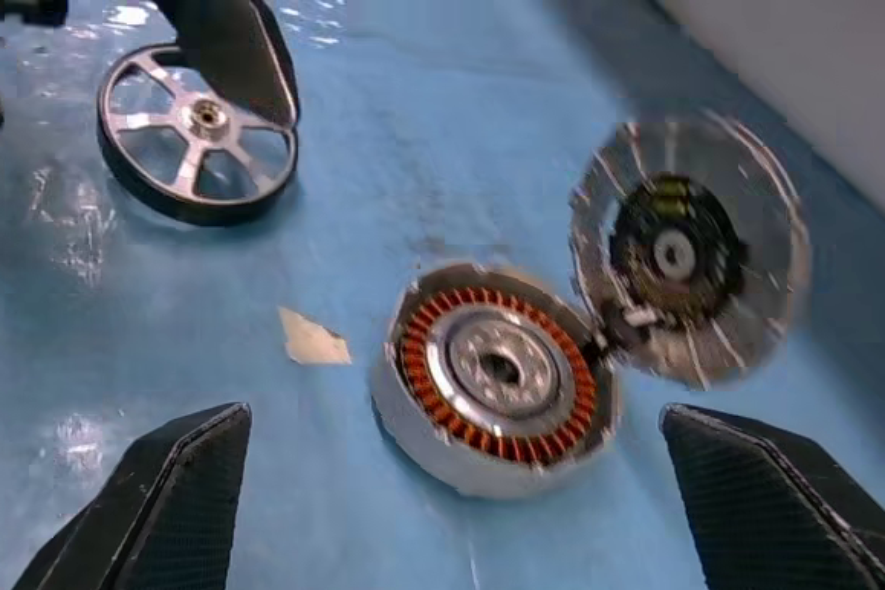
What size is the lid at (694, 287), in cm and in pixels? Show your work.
Real span: about 8.8 cm
Edge pixels: (673, 118), (707, 385)
Span in pixels = sqrt((707 - 673)^2 + (385 - 118)^2) = 269 px
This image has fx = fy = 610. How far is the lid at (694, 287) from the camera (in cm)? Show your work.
Distance from the camera = focal length * real span / span in pixels = 610 * 8.8 / 269 = 20.0 cm
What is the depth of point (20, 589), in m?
0.060
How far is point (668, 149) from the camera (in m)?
0.199
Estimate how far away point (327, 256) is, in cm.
27.9
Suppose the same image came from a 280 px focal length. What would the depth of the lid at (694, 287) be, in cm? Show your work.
Distance from the camera = focal length * real span / span in pixels = 280 * 8.8 / 269 = 9.2 cm
